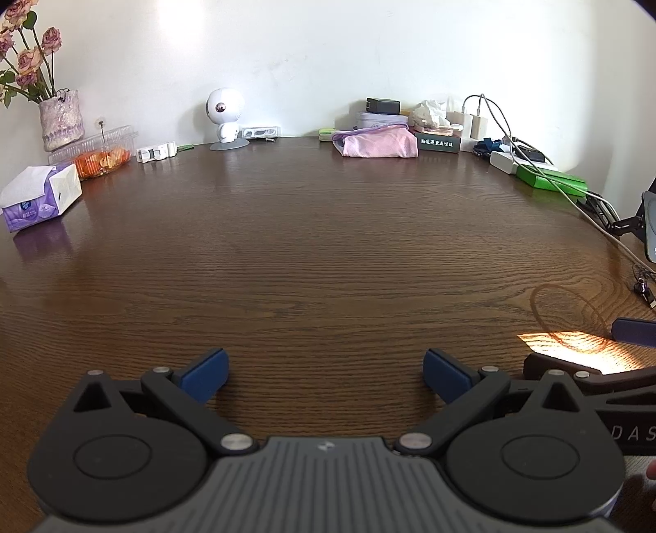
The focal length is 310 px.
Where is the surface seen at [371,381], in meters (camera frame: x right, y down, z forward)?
(0.021, 0.052, 0.148)

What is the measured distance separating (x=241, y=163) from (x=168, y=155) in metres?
0.227

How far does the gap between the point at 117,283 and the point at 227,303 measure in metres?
0.109

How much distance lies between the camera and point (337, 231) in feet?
0.890

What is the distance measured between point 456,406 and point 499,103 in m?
0.767

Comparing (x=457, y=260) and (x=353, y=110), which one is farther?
(x=353, y=110)

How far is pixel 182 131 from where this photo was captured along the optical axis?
62.2cm

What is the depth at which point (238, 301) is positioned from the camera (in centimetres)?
19.6

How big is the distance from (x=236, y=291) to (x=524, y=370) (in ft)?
0.609

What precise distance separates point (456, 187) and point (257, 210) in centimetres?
26.6

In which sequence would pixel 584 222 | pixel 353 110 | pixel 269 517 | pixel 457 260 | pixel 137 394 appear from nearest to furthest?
pixel 269 517
pixel 137 394
pixel 457 260
pixel 584 222
pixel 353 110

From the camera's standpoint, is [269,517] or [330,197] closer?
[269,517]

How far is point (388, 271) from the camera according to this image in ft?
0.731

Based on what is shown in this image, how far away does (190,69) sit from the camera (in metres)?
0.533

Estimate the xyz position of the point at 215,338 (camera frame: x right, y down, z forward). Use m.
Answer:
(-0.067, 0.035, 0.169)

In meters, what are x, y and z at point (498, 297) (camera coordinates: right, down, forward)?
(0.122, 0.014, 0.198)

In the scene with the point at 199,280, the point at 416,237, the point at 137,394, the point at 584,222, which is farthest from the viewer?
the point at 584,222

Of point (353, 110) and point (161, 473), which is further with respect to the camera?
point (353, 110)

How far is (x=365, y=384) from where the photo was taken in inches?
5.76

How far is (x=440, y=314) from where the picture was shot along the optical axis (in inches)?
7.34

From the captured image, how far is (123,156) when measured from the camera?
21.57 inches

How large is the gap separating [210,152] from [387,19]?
0.477 m

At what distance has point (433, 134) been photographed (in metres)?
0.537
